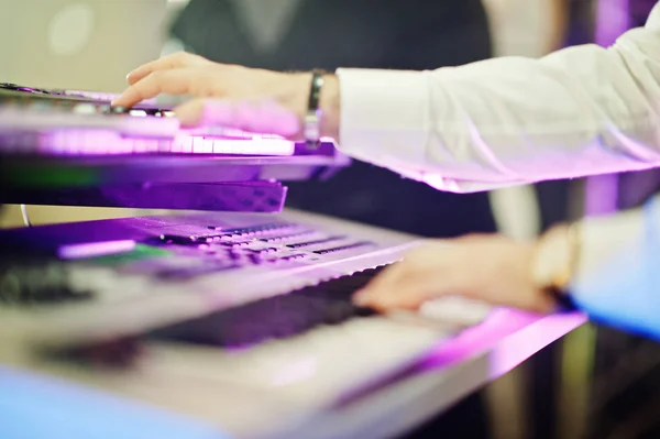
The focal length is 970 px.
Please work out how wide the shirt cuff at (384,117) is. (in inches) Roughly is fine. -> 4
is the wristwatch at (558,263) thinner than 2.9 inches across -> yes
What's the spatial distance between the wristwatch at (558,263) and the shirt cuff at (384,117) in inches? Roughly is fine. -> 8
